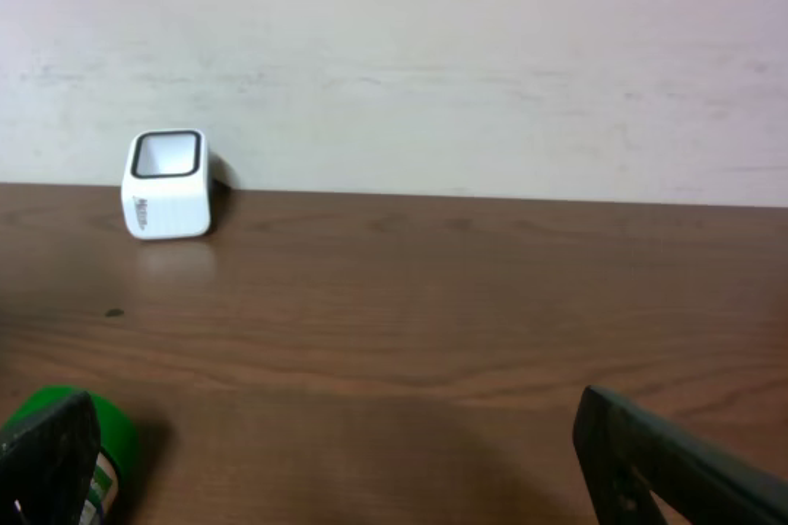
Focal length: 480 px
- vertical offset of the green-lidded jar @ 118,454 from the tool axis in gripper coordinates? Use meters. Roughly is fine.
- down by 0.12 meters
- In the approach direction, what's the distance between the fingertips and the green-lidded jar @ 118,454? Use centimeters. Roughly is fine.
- roughly 11 centimeters
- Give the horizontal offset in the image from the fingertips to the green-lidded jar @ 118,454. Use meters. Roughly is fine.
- left by 0.11 meters
